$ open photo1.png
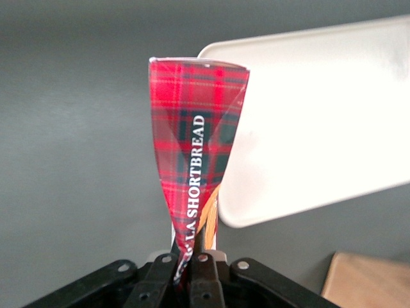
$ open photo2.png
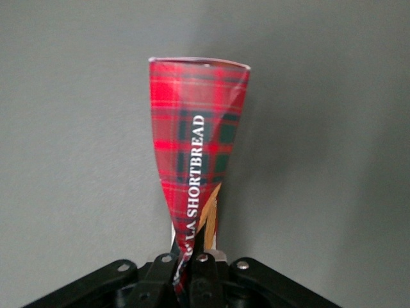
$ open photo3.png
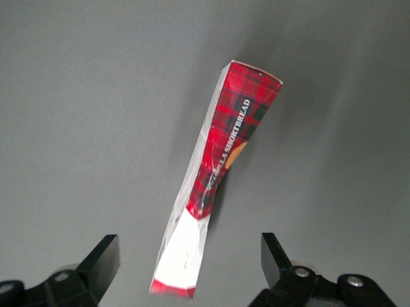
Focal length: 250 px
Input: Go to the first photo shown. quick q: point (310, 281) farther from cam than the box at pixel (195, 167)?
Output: Yes
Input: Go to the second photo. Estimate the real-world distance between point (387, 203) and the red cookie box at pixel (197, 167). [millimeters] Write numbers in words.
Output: One hundred ninety-seven millimetres
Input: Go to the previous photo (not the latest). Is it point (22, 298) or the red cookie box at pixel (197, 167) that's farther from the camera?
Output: Point (22, 298)
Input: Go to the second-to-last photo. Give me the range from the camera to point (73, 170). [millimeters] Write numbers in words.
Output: Two hundred two millimetres
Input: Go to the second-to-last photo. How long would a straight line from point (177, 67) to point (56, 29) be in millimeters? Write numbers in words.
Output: One hundred forty-eight millimetres
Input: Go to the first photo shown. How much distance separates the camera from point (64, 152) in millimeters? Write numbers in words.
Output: Three hundred twenty-five millimetres
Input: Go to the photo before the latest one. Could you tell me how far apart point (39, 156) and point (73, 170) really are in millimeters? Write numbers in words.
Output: Thirty millimetres
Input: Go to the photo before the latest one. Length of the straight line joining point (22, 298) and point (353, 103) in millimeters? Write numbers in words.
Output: Three hundred twenty-six millimetres
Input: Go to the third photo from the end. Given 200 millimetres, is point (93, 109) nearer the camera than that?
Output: No
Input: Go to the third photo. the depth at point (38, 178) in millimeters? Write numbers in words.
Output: Two hundred eighty-seven millimetres
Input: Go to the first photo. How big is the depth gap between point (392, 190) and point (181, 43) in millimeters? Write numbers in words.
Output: One hundred eleven millimetres
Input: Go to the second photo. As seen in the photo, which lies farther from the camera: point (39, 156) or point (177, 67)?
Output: Point (39, 156)
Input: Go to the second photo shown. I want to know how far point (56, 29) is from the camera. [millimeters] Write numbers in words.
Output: One hundred eighty-nine millimetres
